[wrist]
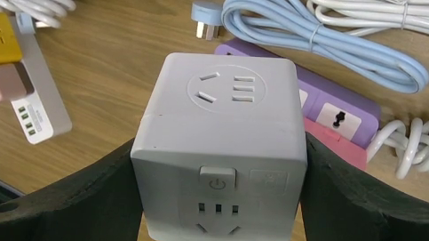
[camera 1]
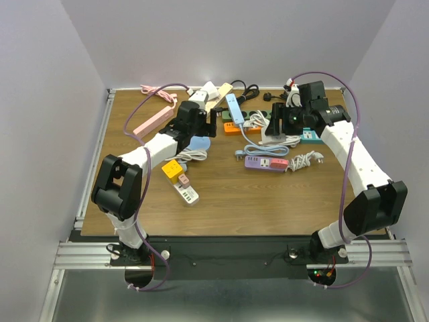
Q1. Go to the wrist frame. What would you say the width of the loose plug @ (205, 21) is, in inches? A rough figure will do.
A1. 1

